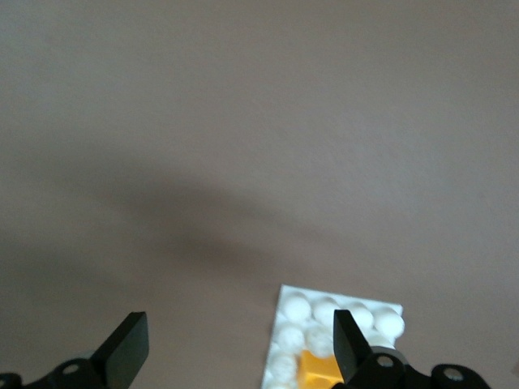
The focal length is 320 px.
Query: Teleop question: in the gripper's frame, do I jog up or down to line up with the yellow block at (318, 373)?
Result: down
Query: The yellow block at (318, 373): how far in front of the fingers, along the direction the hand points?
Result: about 11.9 cm
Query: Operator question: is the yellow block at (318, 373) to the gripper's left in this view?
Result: no
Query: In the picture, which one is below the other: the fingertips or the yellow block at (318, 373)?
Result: the yellow block at (318, 373)
